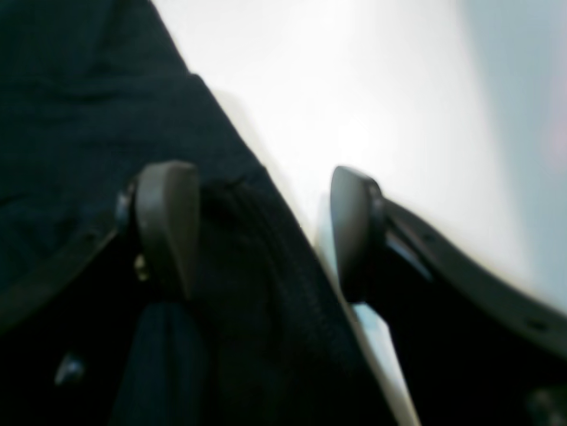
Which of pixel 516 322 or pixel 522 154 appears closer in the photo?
pixel 516 322

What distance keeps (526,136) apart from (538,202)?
0.028 metres

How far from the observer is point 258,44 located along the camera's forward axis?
153mm

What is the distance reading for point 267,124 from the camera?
0.454ft

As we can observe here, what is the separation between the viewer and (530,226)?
0.123 meters

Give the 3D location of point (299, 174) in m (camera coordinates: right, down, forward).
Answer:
(0.006, -0.015, 0.130)

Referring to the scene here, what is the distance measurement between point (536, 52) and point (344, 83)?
0.284 ft

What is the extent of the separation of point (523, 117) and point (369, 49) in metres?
0.070

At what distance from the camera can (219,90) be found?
14.2 cm

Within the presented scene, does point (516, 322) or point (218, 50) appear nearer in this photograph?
point (516, 322)

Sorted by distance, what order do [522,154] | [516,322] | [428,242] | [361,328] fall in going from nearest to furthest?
1. [516,322]
2. [428,242]
3. [361,328]
4. [522,154]

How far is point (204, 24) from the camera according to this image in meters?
0.156

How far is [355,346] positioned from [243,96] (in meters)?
0.109

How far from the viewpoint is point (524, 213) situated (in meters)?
0.124

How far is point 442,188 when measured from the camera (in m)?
0.128

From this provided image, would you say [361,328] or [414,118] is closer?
[361,328]

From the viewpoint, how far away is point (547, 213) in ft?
0.408

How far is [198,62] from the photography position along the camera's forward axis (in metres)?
0.146

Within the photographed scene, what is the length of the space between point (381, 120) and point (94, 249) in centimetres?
11.7

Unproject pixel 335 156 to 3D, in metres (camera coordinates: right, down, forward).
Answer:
(0.021, -0.023, 0.133)

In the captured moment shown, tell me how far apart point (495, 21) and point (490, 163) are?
77 mm

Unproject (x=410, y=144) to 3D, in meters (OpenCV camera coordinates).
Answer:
(0.051, -0.028, 0.134)

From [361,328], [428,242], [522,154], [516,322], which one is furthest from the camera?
[522,154]
